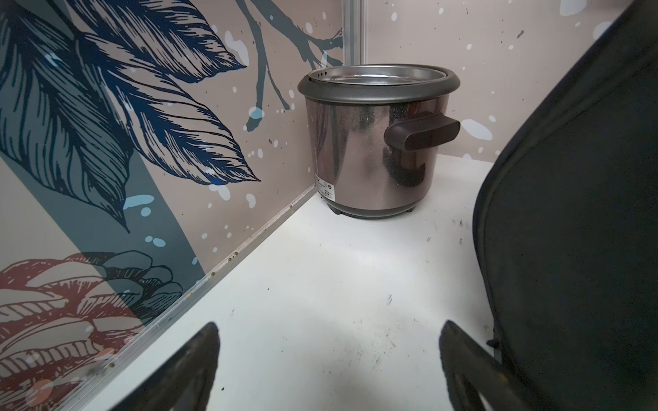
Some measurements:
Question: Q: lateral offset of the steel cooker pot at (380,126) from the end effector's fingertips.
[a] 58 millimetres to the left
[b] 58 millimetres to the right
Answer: [b] 58 millimetres to the right

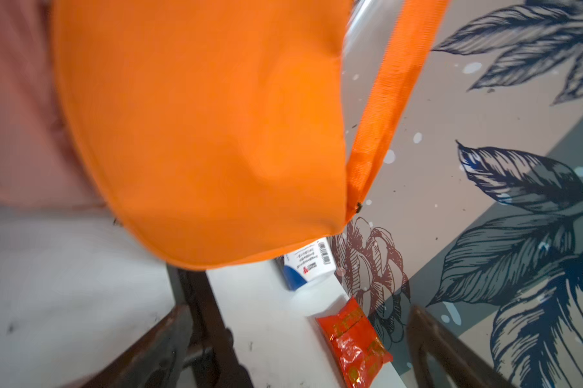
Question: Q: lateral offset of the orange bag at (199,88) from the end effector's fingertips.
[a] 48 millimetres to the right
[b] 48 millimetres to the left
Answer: [b] 48 millimetres to the left

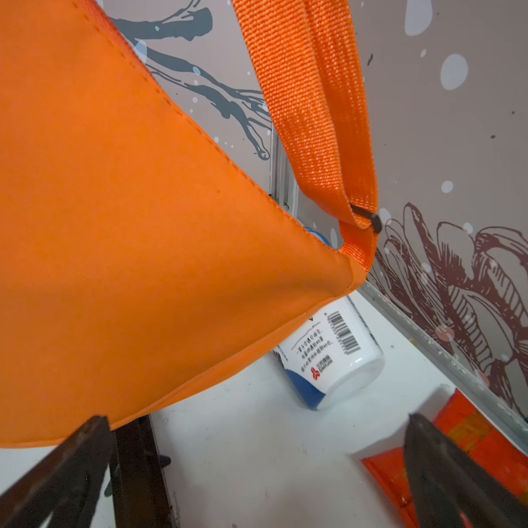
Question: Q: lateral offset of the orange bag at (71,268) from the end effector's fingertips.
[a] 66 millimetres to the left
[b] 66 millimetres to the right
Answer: [a] 66 millimetres to the left

